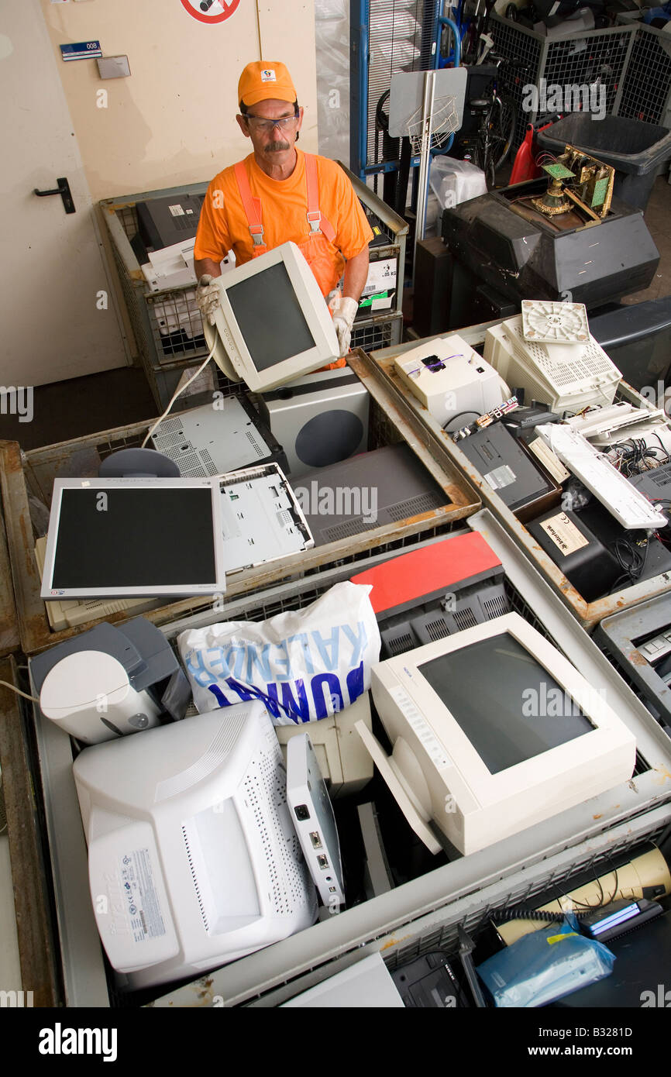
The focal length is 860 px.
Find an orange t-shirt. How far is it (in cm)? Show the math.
Pixel: (278, 210)
Endpoints: (201, 218), (359, 204)
Span in pixels = √((359 - 201)² + (218 - 204)²) = 159 px
Physical span ≈ 42.0 cm
Distance = focal length × physical span / span in pixels = 860 × 42.0 / 159 = 227.2 cm
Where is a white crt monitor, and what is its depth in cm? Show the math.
Pixel: (192, 844)
Endpoints: (185, 976), (198, 715)
Span in pixels = √((198 - 185)² + (976 - 715)²) = 261 px
Physical span ≈ 38.6 cm
Distance = focal length × physical span / span in pixels = 860 × 38.6 / 261 = 127.2 cm
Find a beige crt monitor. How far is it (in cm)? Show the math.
Pixel: (492, 734)
Endpoints: (359, 725), (634, 744)
Span in pixels = √((634 - 359)² + (744 - 725)²) = 276 px
Physical span ≈ 45.0 cm
Distance = focal length × physical span / span in pixels = 860 × 45.0 / 276 = 140.2 cm
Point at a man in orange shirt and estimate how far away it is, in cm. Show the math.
Pixel: (282, 203)
Endpoints: (246, 67), (340, 353)
Span in pixels = √((340 - 246)² + (353 - 67)²) = 301 px
Physical span ≈ 78.6 cm
Distance = focal length × physical span / span in pixels = 860 × 78.6 / 301 = 224.6 cm
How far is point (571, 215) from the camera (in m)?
2.564
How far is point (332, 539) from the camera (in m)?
1.766
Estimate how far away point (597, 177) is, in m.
2.485
